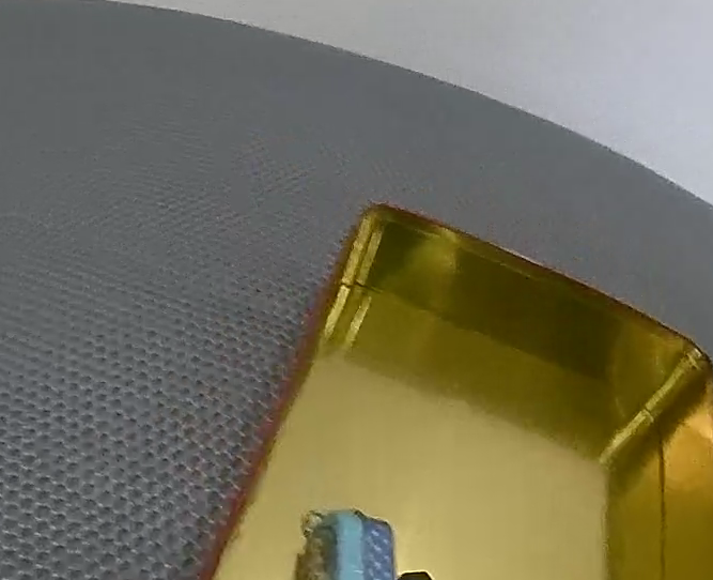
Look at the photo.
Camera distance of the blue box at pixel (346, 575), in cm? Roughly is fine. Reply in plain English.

The depth of the blue box at pixel (346, 575) is 17 cm.

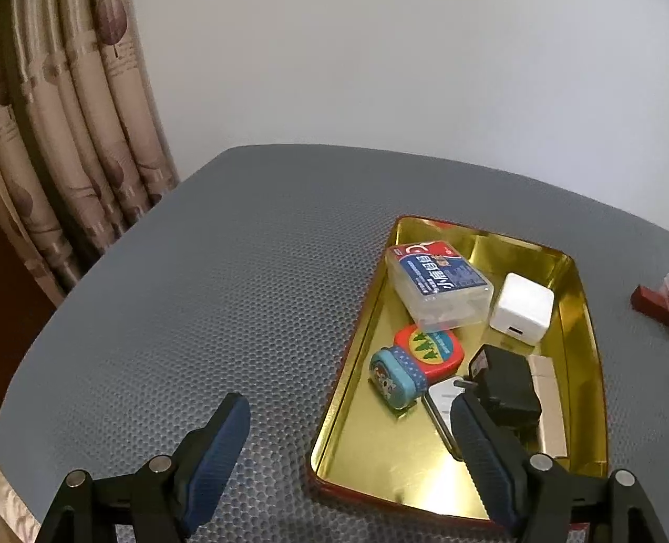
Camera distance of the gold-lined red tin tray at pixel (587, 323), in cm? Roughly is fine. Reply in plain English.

The depth of the gold-lined red tin tray at pixel (587, 323) is 18 cm.

